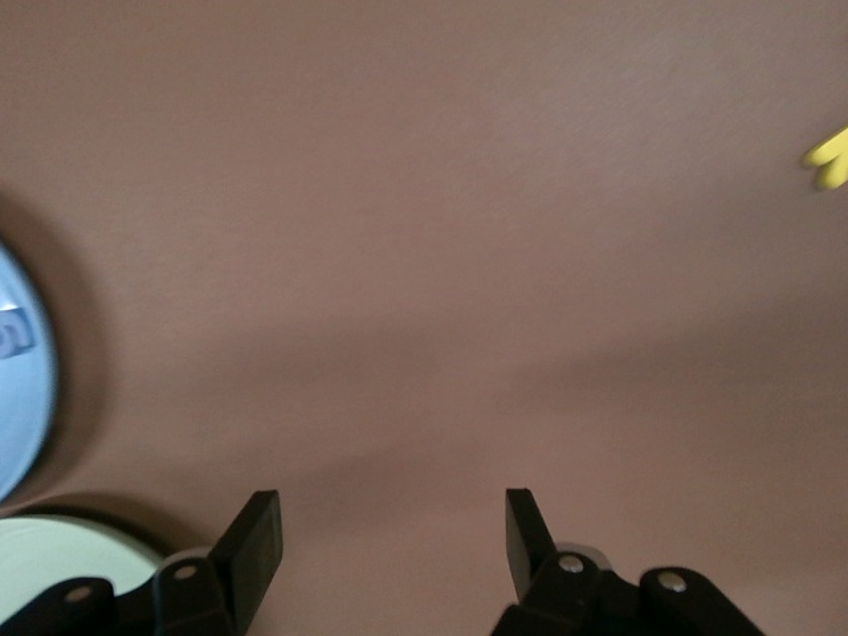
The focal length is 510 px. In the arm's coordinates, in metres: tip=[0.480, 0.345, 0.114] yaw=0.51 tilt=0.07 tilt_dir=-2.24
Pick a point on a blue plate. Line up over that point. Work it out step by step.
Blue plate: pixel (28, 347)
Spot straight below the gripper: (418, 398)
Error right in the image ≈ -0.211 m
Error up in the image ≈ 0.031 m
Image right, in the arm's axes = (cos(yaw), sin(yaw)) = (cos(0.51), sin(0.51)) = (0.873, 0.488)
Image up, in the arm's axes = (-sin(yaw), cos(yaw)) = (-0.488, 0.873)
Move = error right * image right + error up * image up = -0.211 * (0.873, 0.488) + 0.031 * (-0.488, 0.873) = (-0.199, -0.076) m
Target = tip + move = (0.480, 0.345) + (-0.199, -0.076) = (0.281, 0.269) m
Length of the move = sqrt((-0.199)^2 + (-0.076)^2) = 0.213 m
Lined up already (within 0.02 m)? 0.213 >= 0.02, so no
